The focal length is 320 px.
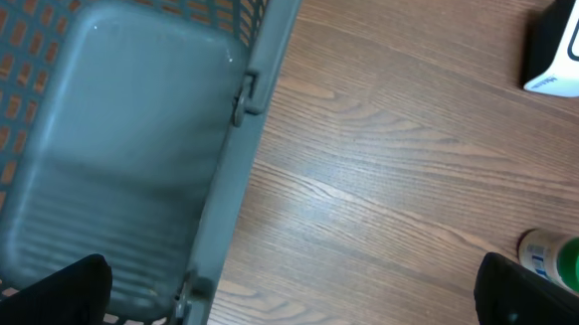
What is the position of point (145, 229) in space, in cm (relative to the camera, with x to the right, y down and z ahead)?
(-17.6, 8.2, 39.1)

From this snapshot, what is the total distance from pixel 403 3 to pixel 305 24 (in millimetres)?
145

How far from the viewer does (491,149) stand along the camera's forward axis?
0.459 m

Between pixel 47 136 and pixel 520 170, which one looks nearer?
pixel 47 136

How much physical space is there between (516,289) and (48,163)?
0.467 meters

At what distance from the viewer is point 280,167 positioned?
0.432 metres

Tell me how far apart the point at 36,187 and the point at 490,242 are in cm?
59.7

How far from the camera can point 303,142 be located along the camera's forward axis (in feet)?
1.432

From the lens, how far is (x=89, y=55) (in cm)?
39.8

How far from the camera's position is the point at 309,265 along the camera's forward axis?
42.9cm

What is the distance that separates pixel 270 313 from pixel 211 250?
31.3 centimetres

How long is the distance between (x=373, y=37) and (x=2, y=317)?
476 millimetres

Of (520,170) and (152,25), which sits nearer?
(152,25)

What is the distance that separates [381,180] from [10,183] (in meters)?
0.458

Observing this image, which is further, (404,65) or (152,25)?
(404,65)

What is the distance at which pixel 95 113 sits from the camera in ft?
1.293

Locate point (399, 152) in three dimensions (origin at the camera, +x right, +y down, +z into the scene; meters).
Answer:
(0.151, -0.014, 0.447)

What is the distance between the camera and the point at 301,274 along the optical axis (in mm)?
427

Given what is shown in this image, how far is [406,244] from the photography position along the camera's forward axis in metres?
0.441

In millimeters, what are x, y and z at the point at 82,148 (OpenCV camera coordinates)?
(-256, -17, 391)

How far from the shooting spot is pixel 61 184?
38.6 cm
